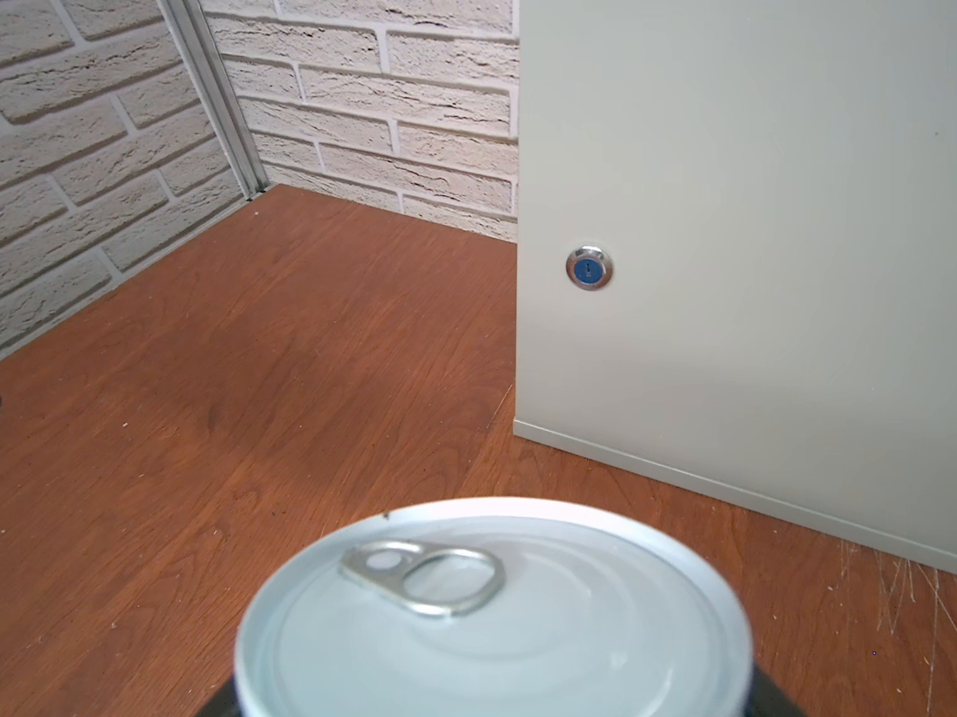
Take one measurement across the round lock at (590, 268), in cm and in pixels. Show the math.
True size ≈ 2.5 cm
Edges: (573, 251), (605, 284)
Size in pixels = √((605 − 573)² + (284 − 251)²) = 46 px
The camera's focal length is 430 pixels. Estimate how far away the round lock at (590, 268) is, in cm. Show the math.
Distance from the camera = focal length × true size / size in pixels = 430 × 2.5 / 46 = 23.4 cm
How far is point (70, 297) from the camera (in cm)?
56.4
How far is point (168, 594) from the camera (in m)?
0.301
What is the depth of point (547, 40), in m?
0.174
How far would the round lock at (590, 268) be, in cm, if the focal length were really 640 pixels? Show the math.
Distance from the camera = focal length × true size / size in pixels = 640 × 2.5 / 46 = 34.8 cm
